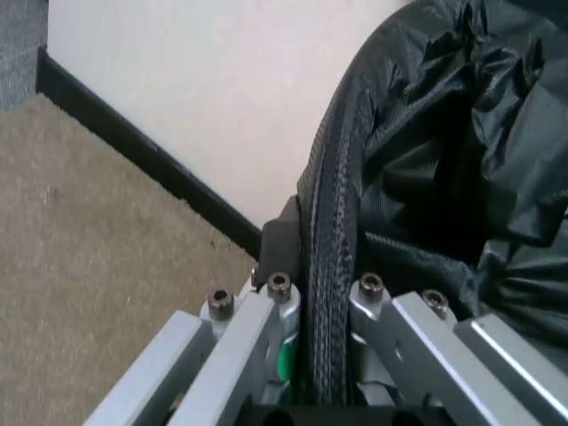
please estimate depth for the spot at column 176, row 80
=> 43.3 centimeters
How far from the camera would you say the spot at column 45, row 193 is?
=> 40.3 centimeters
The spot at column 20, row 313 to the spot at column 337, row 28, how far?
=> 45.6 centimeters
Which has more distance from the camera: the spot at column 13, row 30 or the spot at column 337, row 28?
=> the spot at column 13, row 30
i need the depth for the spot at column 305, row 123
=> 42.9 centimeters
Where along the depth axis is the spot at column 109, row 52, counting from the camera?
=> 43.2 centimeters
